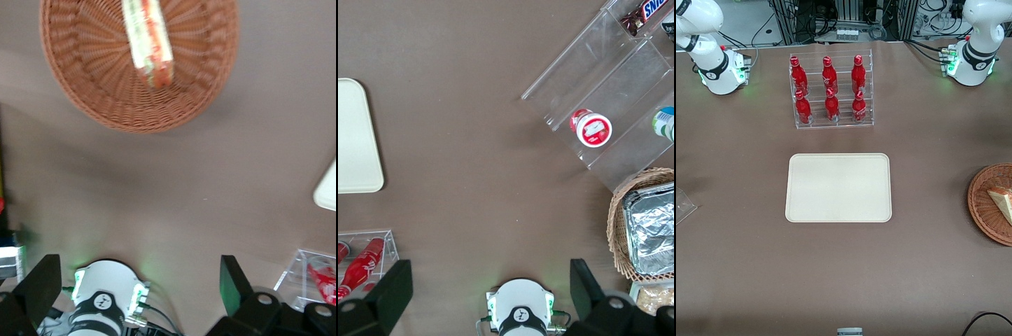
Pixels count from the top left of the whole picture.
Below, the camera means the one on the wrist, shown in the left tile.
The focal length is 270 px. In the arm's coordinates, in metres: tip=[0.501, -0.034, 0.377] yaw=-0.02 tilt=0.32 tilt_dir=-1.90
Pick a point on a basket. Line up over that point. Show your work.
Basket: pixel (98, 105)
Going straight down, the gripper lands at: (173, 113)
Gap right in the picture ≈ -0.130 m
Gap up in the picture ≈ 0.012 m
Picture right, in the arm's axes = (cos(yaw), sin(yaw)) = (cos(-0.02), sin(-0.02)) = (1.000, -0.020)
Picture up, in the arm's axes = (-sin(yaw), cos(yaw)) = (0.020, 1.000)
Move = gap right × picture right + gap up × picture up = -0.130 × (1.000, -0.020) + 0.012 × (0.020, 1.000) = (-0.130, 0.015) m
Goal = tip + move = (0.501, -0.034) + (-0.130, 0.015) = (0.371, -0.019) m
Distance to move = √((-0.130)² + 0.015²) = 0.131 m
Already lined up (within 0.02 m)? 0.131 ≥ 0.02, so no
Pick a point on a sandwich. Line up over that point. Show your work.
Sandwich: pixel (147, 42)
Going straight down, the gripper lands at: (173, 113)
Gap right in the picture ≈ -0.031 m
Gap up in the picture ≈ 0.112 m
Picture right, in the arm's axes = (cos(yaw), sin(yaw)) = (cos(-0.02), sin(-0.02)) = (1.000, -0.020)
Picture up, in the arm's axes = (-sin(yaw), cos(yaw)) = (0.020, 1.000)
Move = gap right × picture right + gap up × picture up = -0.031 × (1.000, -0.020) + 0.112 × (0.020, 1.000) = (-0.029, 0.113) m
Goal = tip + move = (0.501, -0.034) + (-0.029, 0.113) = (0.472, 0.079) m
Distance to move = √((-0.029)² + 0.113²) = 0.117 m
Already lined up (within 0.02 m)? 0.117 ≥ 0.02, so no
